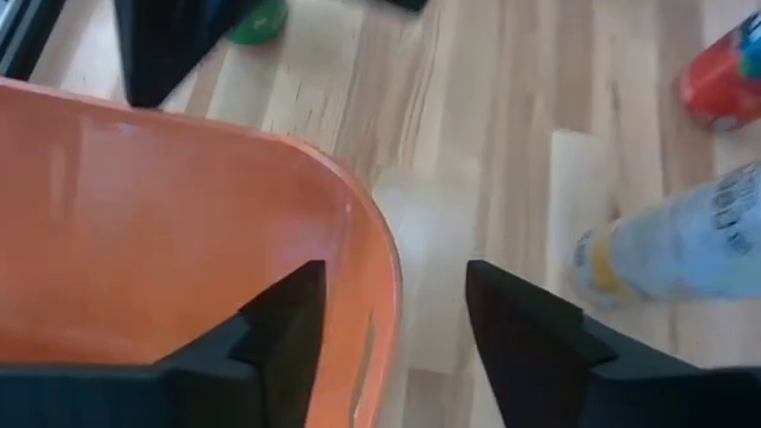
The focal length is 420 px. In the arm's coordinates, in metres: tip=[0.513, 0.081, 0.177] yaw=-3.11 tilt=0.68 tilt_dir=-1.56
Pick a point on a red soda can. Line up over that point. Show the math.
Red soda can: at (729, 81)
Spot straight below the gripper: (377, 326)
Gap right in the picture: about 0.256 m
Gap up in the picture: about 0.167 m
Picture right, in the arm's axes = (cos(yaw), sin(yaw)) = (cos(-3.11), sin(-3.11)) = (-1.000, -0.032)
Picture up, in the arm's axes = (-sin(yaw), cos(yaw)) = (0.032, -1.000)
Move = gap right * picture right + gap up * picture up = 0.256 * (-1.000, -0.032) + 0.167 * (0.032, -1.000) = (-0.251, -0.175) m
Target = tip + move = (0.513, 0.081) + (-0.251, -0.175) = (0.262, -0.094) m
Distance to move = sqrt((-0.251)^2 + (-0.175)^2) = 0.306 m
Lined up already (within 0.02 m)? 0.306 >= 0.02, so no
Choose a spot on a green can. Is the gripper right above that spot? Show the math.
Green can: at (259, 29)
Spot straight below the gripper: (377, 326)
Gap right in the picture: about -0.089 m
Gap up in the picture: about 0.220 m
Picture right, in the arm's axes = (cos(yaw), sin(yaw)) = (cos(-3.11), sin(-3.11)) = (-1.000, -0.032)
Picture up, in the arm's axes = (-sin(yaw), cos(yaw)) = (0.032, -1.000)
Move = gap right * picture right + gap up * picture up = -0.089 * (-1.000, -0.032) + 0.220 * (0.032, -1.000) = (0.096, -0.217) m
Target = tip + move = (0.513, 0.081) + (0.096, -0.217) = (0.609, -0.136) m
Distance to move = sqrt(0.096^2 + (-0.217)^2) = 0.237 m
Lined up (within 0.02 m)? 0.237 >= 0.02, so no
